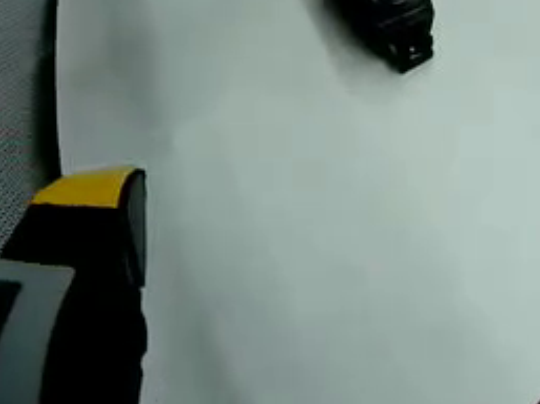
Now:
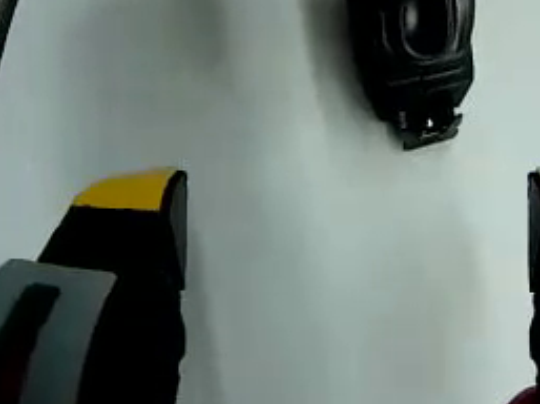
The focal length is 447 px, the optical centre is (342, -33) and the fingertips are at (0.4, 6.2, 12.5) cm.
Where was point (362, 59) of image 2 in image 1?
[352, 18]
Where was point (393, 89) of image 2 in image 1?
[383, 29]
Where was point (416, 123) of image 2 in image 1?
[404, 51]
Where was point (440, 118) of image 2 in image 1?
[420, 44]
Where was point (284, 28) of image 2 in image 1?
[290, 10]
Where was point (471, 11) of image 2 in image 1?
out of view
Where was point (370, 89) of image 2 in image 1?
[365, 37]
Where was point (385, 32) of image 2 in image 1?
out of view
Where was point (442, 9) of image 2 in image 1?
out of view
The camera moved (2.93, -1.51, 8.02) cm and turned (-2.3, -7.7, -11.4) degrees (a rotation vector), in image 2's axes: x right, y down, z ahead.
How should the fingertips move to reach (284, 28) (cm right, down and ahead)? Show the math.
Match in image 1: (290, 10)
Lens distortion: small
Without the rotation = (290, 10) rotated by (2.3, 7.7, 11.4) degrees = (344, -13)
Parallax in x = 344 − 284 = 60 px
Pixels from centre = 344 − 342 = 2 px
Depth = (focal length × move right − pixels from centre × move ahead) / parallax = (447 × 2.93 − 2 × 8.02) / 60 = (1309.71 − 16.04) / 60 = 1293.67 / 60 = 21.6 cm
Right of the camera = (x − centre x) × depth / focal length = (284 − 342) × 21.6 / 447 = -2.8 cm
Down from the camera = (y − centre y) × depth / focal length = (28 − (-33)) × 21.6 / 447 = 2.9 cm
From the fingertips = (right, down, depth) − fingertips = (-2.8, 2.9, 21.6) − (0.4, 6.2, 12.5) = (-3.2, -3.3, 9.1) cm
Between the fingers? no
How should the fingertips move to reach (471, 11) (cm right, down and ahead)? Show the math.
Match in image 1: out of view, so can't triangulate
Depth by eye ≈ 15.2 cm
Right of the camera = (x − centre x) × depth / focal length = (471 − 342) × 15.2 / 447 = 4.4 cm
Down from the camera = (y − centre y) × depth / focal length = (11 − (-33)) × 15.2 / 447 = 1.5 cm
From the fingertips = (right, down, depth) − fingertips = (4.4, 1.5, 15.2) − (0.4, 6.2, 12.5) = (4.0, -4.7, 2.7) cm
Between the fingers? no
